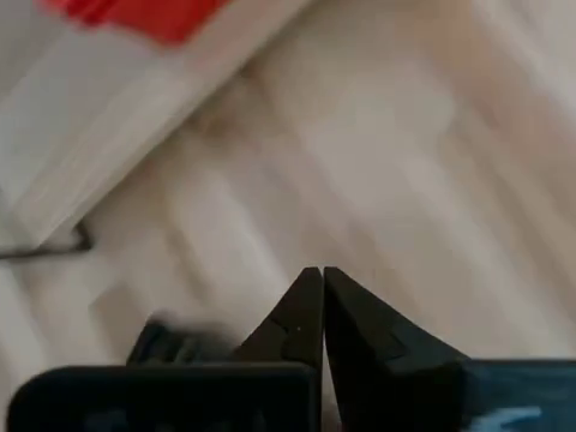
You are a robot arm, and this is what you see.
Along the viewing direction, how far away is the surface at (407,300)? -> 20.3 cm.
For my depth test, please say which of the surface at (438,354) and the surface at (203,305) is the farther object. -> The surface at (203,305).
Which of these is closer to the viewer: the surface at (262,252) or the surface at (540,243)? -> The surface at (540,243).
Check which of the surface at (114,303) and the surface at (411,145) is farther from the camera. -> The surface at (114,303).
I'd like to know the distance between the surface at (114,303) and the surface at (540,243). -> 25.0 cm.
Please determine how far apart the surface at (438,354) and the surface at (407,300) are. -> 14.9 cm.
